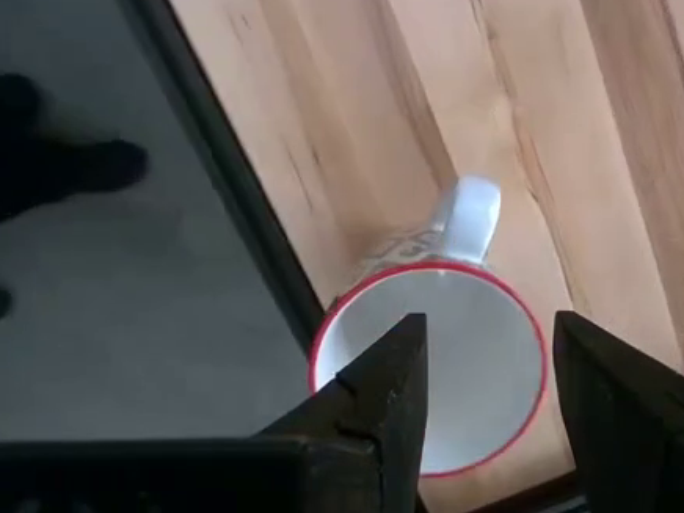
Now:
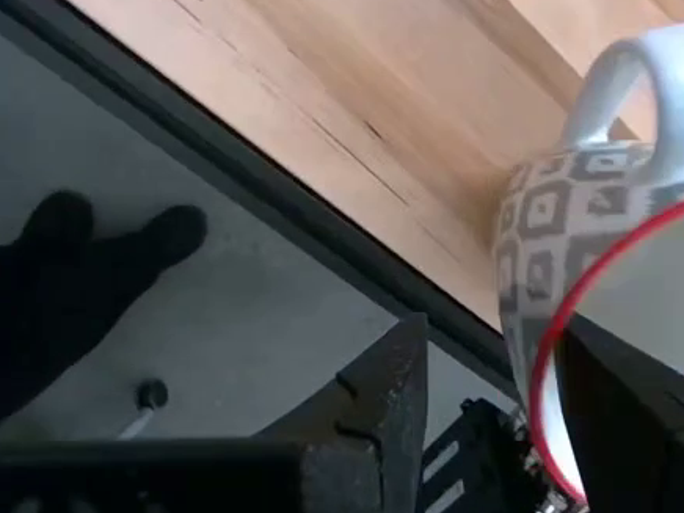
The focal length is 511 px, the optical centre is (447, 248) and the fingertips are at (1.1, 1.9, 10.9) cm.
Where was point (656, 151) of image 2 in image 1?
[442, 238]
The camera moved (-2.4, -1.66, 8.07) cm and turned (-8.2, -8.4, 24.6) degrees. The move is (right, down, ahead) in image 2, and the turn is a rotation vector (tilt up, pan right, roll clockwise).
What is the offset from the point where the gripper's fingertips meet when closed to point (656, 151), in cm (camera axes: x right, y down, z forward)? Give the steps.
Match in image 1: (442, 238)
Lens distortion: small
With the camera's turn undone = (442, 238) rotated by (8.2, 8.4, -24.6) degrees = (496, 153)
Disparity in x = 496 − 656 = -160 px
Pixels from centre = 496 − 447 = 49 px
Depth = (focal length × move right − pixels from centre × move ahead) / disparity = (511 × (-2.4) − 49 × 8.07) / (-160) = (-1226.4 − 395.43) / (-160) = -1621.83 / (-160) = 10.1 cm
Right of the camera = (x − centre x) × depth / focal length = (656 − 447) × 10.1 / 511 = 4.1 cm
Down from the camera = (y − centre y) × depth / focal length = (151 − 248) × 10.1 / 511 = -1.9 cm
From the fingertips = (right, down, depth) − fingertips = (4.1, -1.9, 10.1) − (1.1, 1.9, 10.9) = (3.0, -3.8, -0.8) cm
Between the fingers? no
